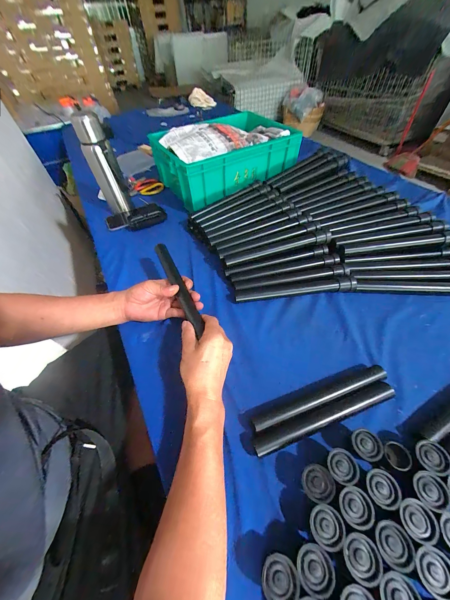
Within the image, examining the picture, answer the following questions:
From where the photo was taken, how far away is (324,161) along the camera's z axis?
683 mm

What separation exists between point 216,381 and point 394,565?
9.77 inches

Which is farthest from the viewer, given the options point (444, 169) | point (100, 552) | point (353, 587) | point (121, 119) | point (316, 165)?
point (444, 169)

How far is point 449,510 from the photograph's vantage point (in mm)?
238

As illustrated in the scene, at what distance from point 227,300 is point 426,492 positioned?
38.1 centimetres

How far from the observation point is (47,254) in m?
0.910

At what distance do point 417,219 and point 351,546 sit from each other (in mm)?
621

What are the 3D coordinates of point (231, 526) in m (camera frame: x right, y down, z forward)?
(0.007, 0.270, 0.264)

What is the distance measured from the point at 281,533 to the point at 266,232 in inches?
20.27

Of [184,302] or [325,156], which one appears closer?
[184,302]

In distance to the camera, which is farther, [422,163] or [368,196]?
[422,163]

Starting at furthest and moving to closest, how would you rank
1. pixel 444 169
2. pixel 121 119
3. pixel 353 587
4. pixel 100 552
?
pixel 444 169 > pixel 121 119 > pixel 100 552 > pixel 353 587

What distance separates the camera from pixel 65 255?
103.8 centimetres

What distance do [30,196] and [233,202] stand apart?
978mm

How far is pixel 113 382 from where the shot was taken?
486mm

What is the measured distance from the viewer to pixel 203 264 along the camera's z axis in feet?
1.817

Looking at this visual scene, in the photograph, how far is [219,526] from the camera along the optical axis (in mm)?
223

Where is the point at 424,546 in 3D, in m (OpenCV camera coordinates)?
(0.202, 0.250, 0.224)

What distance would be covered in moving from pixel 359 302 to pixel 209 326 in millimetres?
320

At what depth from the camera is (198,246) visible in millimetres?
581

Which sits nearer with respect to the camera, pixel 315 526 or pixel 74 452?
pixel 315 526

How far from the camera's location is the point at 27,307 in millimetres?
364

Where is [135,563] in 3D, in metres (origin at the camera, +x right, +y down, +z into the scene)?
(-0.126, 0.372, 0.312)
